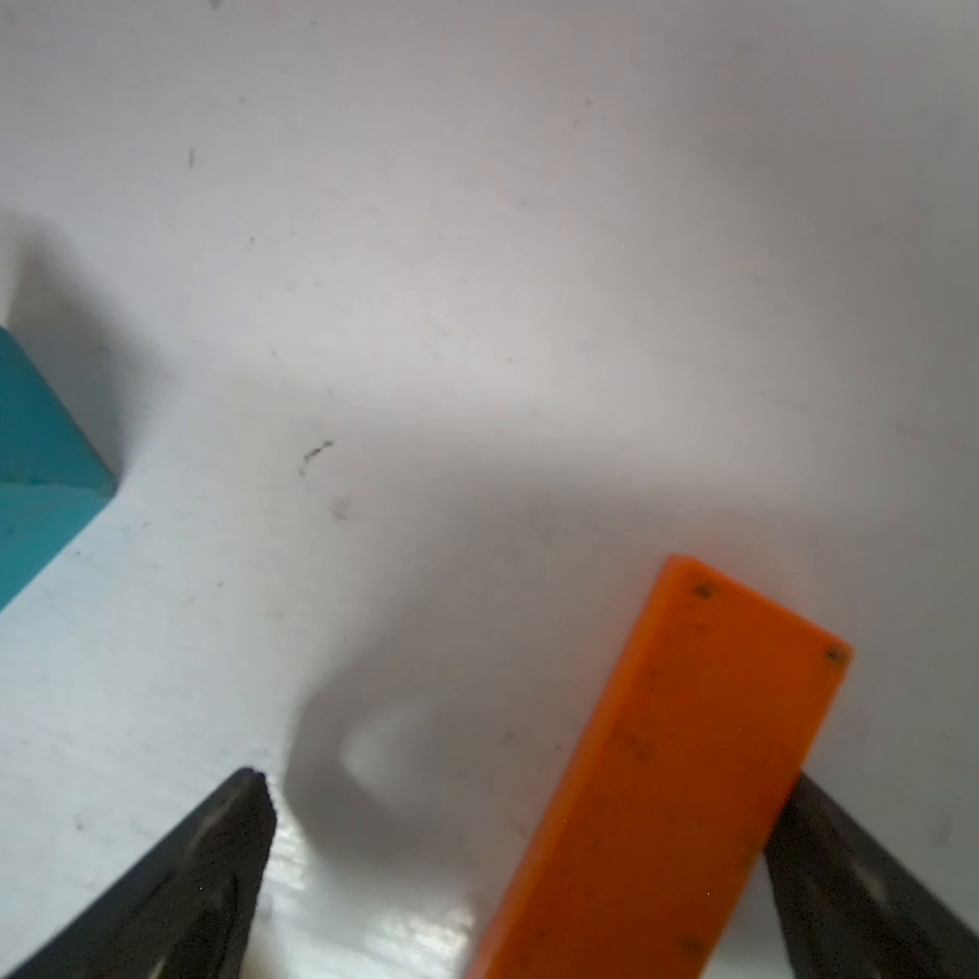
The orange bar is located 3.6 centimeters from the end effector's fingertips.
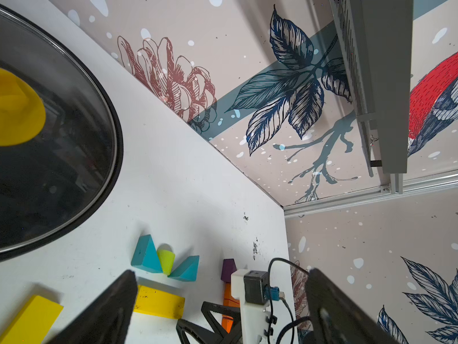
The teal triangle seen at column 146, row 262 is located 22.1 centimeters from the end effector's fingertips.
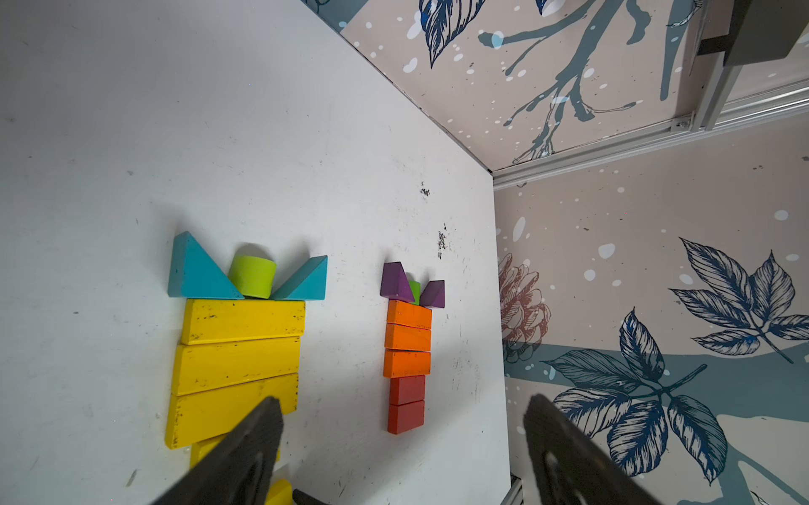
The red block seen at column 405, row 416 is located 31.0 centimeters from the end effector's fingertips.
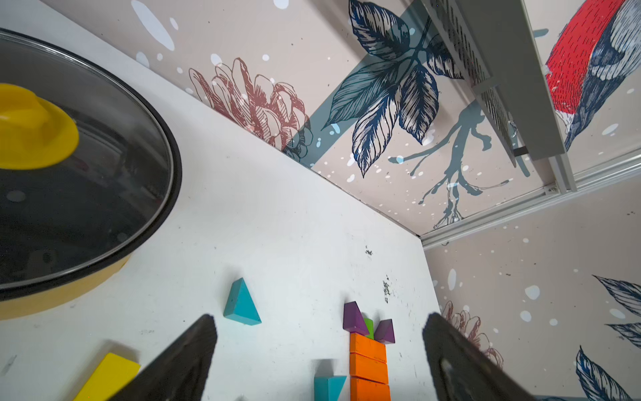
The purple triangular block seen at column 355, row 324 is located 34.3 centimeters from the end effector's fingertips.
